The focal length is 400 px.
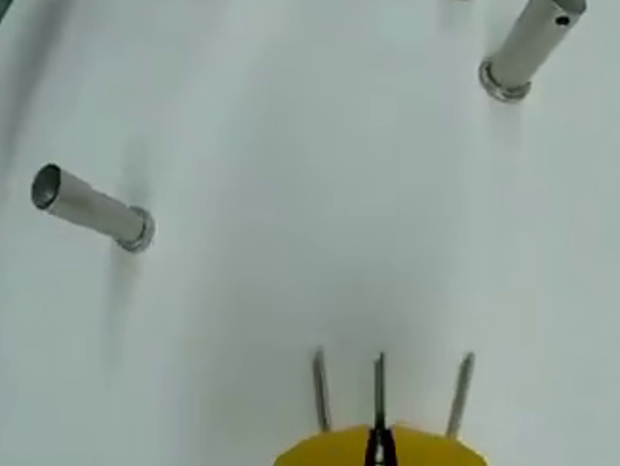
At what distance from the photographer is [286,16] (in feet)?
0.594

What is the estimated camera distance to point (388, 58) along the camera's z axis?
0.569 ft

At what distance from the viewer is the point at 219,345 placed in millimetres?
151

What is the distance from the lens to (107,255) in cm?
16.1

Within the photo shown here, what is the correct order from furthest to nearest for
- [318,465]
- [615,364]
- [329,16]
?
[329,16] > [615,364] > [318,465]

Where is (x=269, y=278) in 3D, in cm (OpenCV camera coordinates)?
(-1.6, 1.7, 15.6)

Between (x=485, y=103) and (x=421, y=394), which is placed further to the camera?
(x=485, y=103)

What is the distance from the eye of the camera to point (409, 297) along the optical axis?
0.498 ft

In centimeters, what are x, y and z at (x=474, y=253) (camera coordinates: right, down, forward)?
(6.6, 0.8, 15.4)

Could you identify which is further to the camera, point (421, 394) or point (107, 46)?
point (107, 46)

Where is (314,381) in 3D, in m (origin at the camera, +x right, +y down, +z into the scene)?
(0.001, 0.056, 0.147)

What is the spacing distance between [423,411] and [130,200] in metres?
0.150

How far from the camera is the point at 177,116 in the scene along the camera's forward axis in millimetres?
172

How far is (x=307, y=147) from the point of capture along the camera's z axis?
16.6 cm

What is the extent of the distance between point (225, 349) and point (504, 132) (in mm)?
151

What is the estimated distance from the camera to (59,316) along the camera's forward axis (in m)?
0.156

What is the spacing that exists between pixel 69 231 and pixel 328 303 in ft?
0.403

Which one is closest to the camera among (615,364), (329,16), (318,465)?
(318,465)

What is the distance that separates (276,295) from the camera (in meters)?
0.154

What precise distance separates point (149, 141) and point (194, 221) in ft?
0.150

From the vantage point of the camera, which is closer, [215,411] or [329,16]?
[215,411]

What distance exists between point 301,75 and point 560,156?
125 mm

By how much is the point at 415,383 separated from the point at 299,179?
0.093m
